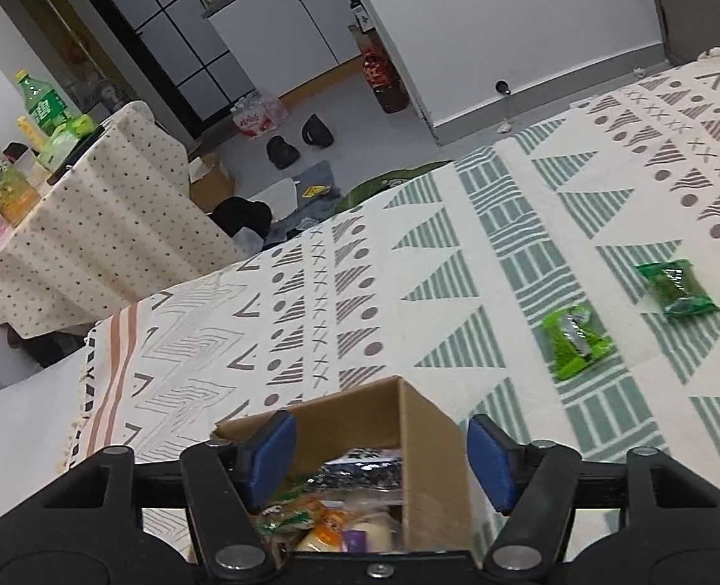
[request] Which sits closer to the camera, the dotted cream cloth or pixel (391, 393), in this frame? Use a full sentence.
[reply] Between pixel (391, 393) and the dotted cream cloth, the nearer to the camera turns out to be pixel (391, 393).
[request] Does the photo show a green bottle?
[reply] Yes
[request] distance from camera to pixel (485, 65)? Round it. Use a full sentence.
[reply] The camera sees pixel (485, 65) at a depth of 131 cm.
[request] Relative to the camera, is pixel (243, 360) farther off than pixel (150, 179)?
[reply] No
